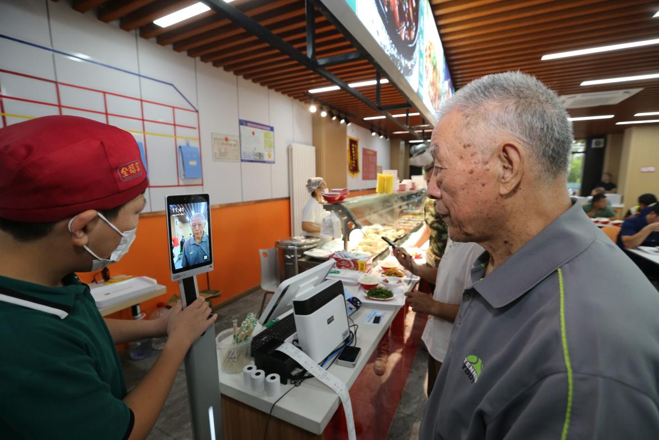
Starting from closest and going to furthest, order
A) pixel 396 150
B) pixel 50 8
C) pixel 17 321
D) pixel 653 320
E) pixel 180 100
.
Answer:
1. pixel 653 320
2. pixel 17 321
3. pixel 50 8
4. pixel 180 100
5. pixel 396 150

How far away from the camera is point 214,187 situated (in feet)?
15.0

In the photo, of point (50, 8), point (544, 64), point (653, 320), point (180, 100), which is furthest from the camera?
point (544, 64)

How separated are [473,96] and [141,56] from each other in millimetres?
4153

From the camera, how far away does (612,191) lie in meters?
11.1

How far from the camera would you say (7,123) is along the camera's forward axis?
2.55m

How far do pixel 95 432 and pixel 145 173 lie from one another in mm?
754

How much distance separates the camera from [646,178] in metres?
10.8

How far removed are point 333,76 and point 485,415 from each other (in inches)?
85.3

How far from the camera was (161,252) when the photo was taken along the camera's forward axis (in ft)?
12.5

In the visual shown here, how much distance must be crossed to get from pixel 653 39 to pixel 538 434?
5.84 m

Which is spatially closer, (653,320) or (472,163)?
(653,320)

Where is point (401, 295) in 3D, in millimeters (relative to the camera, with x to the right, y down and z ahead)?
(560, 588, 2285)

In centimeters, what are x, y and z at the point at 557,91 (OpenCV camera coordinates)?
(467, -264, 600)

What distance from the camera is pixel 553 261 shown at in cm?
68

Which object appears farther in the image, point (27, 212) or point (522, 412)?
point (27, 212)

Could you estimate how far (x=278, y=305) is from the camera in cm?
158

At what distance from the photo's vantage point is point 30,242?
80cm

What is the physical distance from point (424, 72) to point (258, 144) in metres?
3.21

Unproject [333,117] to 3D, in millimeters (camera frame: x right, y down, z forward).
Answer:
(101, -2474, 7035)

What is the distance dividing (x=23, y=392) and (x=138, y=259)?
335cm

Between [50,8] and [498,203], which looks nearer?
[498,203]

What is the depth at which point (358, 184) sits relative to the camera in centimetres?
946
